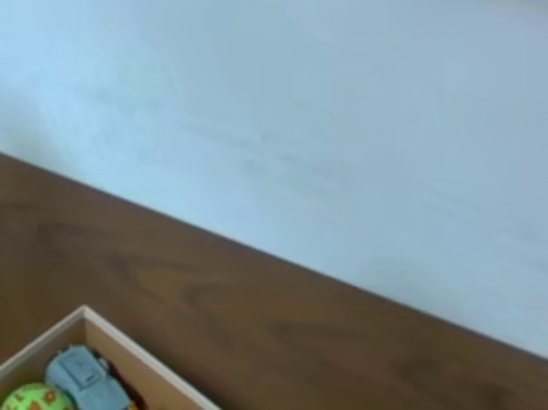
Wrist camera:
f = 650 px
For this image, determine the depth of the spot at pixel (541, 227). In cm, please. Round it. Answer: 66
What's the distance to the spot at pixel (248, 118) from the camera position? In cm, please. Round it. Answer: 70
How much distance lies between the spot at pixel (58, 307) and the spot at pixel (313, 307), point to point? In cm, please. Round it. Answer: 29
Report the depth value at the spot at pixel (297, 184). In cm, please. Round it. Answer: 73
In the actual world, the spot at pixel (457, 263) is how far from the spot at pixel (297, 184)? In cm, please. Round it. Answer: 19
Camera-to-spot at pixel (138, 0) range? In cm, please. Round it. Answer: 67
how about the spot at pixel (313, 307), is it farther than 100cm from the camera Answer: no
